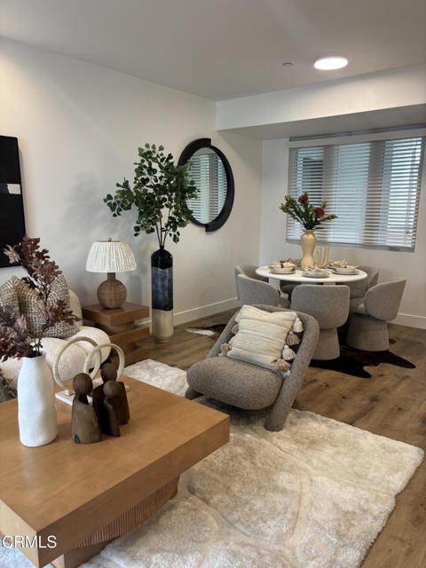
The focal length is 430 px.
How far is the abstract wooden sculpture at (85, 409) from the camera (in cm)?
186.1
